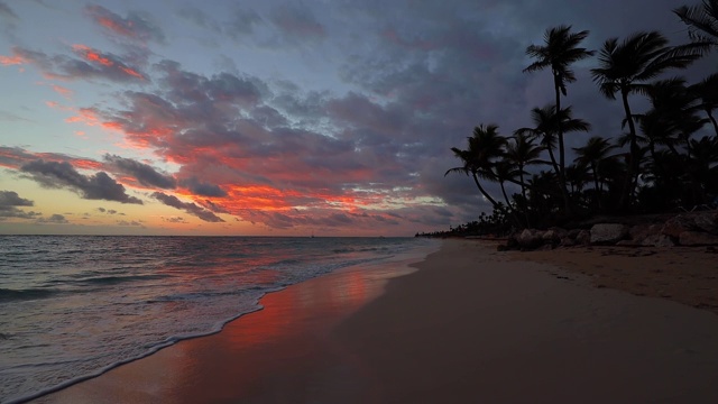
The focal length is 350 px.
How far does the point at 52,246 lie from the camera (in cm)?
4841

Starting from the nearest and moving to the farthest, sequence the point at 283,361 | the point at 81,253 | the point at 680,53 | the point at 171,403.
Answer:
the point at 171,403 < the point at 283,361 < the point at 680,53 < the point at 81,253

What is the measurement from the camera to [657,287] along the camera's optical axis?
6473 millimetres

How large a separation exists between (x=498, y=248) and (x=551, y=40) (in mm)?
14626

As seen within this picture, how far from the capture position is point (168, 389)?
3.46 metres

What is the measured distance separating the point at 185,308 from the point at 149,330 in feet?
6.98

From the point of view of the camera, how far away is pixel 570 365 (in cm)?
329

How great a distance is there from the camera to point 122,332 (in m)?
5.82

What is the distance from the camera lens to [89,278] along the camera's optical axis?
14.2 m

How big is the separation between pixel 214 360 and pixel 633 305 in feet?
19.3

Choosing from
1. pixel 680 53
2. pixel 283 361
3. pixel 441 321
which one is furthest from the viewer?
pixel 680 53

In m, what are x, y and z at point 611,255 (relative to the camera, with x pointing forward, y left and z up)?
(12.59, -9.07, -1.91)

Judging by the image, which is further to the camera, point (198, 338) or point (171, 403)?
point (198, 338)

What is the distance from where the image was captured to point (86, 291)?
11.1 metres

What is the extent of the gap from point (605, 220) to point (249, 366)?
22173 millimetres

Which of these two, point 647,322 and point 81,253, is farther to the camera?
point 81,253

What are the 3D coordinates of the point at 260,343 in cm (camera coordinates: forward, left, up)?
(491, 137, -199)

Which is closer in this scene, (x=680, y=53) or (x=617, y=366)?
(x=617, y=366)

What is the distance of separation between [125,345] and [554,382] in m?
5.51

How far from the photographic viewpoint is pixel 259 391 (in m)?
3.30

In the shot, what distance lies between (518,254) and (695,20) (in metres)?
12.3

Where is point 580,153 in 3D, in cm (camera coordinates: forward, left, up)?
(3762, -2374, 523)

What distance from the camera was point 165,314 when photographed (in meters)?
7.25
